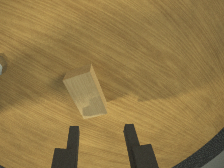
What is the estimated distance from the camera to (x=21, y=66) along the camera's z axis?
0.14 meters

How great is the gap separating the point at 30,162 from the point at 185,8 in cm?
54.4

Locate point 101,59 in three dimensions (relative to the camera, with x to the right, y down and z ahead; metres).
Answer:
(-0.013, -0.030, 0.154)

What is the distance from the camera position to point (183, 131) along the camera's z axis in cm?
25.4

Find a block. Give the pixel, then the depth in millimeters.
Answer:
[86,92], 146 millimeters

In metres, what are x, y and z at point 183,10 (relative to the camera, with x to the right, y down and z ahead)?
(0.097, -0.093, 0.128)

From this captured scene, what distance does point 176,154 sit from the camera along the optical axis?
316 millimetres

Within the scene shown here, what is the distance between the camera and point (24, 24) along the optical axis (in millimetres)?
118

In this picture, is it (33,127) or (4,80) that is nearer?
(4,80)

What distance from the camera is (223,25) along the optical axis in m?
0.14

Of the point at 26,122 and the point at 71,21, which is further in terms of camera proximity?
the point at 26,122

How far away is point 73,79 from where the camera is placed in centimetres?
13.7

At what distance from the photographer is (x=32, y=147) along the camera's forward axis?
0.816 ft

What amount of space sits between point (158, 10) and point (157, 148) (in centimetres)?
29.0

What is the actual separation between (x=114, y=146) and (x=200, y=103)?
0.20 metres

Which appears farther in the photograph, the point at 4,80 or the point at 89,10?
the point at 4,80

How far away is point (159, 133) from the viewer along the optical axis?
0.797 ft

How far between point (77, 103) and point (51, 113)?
2.92 inches
